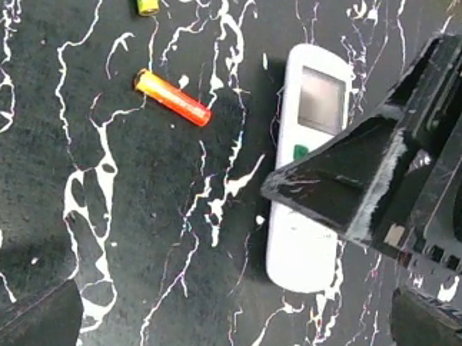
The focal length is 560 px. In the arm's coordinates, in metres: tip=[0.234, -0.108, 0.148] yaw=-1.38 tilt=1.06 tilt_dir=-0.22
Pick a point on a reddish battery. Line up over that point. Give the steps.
Reddish battery: pixel (149, 82)
Spot straight below the gripper: (63, 275)
Gap right in the image: about 0.036 m
Gap up in the image: about 0.097 m
Image right, in the arm's axes = (cos(yaw), sin(yaw)) = (cos(-1.38), sin(-1.38)) = (0.190, -0.982)
Image up, in the arm's axes = (-sin(yaw), cos(yaw)) = (0.982, 0.190)
Move = gap right * image right + gap up * image up = 0.036 * (0.190, -0.982) + 0.097 * (0.982, 0.190) = (0.102, -0.017) m
Goal = tip + move = (0.234, -0.108) + (0.102, -0.017) = (0.336, -0.125) m
Length of the move = sqrt(0.102^2 + (-0.017)^2) = 0.103 m
Lined up already (within 0.02 m)? 0.103 >= 0.02, so no
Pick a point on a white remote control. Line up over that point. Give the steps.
White remote control: pixel (318, 75)
Spot straight below the gripper: (63, 275)
Gap right in the image: about 0.140 m
Gap up in the image: about 0.119 m
Image right, in the arm's axes = (cos(yaw), sin(yaw)) = (cos(-1.38), sin(-1.38)) = (0.190, -0.982)
Image up, in the arm's axes = (-sin(yaw), cos(yaw)) = (0.982, 0.190)
Move = gap right * image right + gap up * image up = 0.140 * (0.190, -0.982) + 0.119 * (0.982, 0.190) = (0.143, -0.115) m
Goal = tip + move = (0.234, -0.108) + (0.143, -0.115) = (0.377, -0.223) m
Length of the move = sqrt(0.143^2 + (-0.115)^2) = 0.184 m
Lined up already (within 0.02 m)? 0.184 >= 0.02, so no
